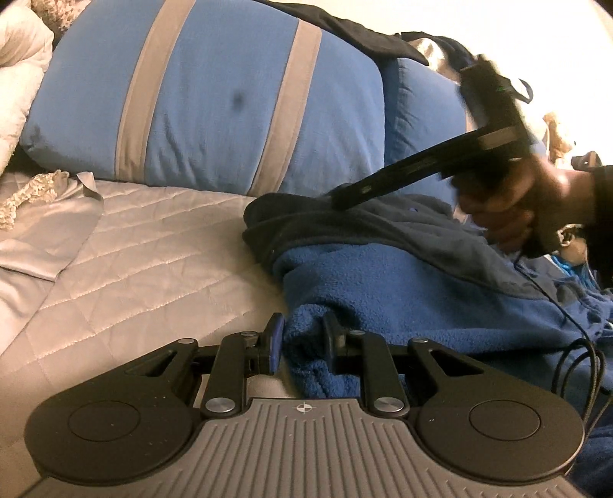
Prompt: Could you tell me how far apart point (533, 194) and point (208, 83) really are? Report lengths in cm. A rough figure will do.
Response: I get 38 cm.

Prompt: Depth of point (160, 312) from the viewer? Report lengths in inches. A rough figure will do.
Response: Point (160, 312) sits about 7 in away.

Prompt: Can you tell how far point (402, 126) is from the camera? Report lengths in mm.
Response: It's 441 mm away.

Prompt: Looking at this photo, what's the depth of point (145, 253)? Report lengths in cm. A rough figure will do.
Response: About 22 cm from the camera.

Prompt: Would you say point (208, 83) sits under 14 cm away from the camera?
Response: no

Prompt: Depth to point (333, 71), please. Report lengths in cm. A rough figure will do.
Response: Looks like 37 cm.

